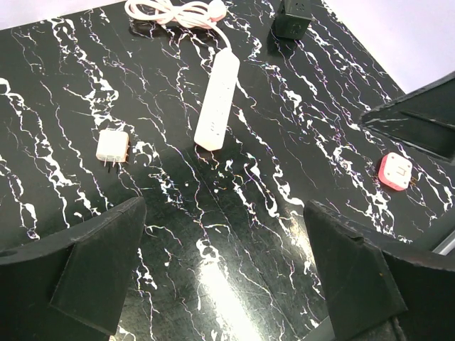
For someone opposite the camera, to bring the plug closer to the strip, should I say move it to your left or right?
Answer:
left
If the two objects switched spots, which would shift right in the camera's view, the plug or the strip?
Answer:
the plug
